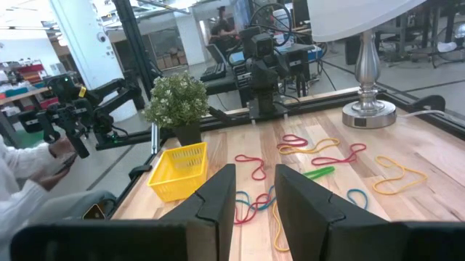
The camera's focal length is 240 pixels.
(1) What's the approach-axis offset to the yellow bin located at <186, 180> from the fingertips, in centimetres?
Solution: Around 29.4 centimetres to go.
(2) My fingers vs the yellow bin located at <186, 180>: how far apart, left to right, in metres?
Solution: Roughly 0.102 metres to the left.
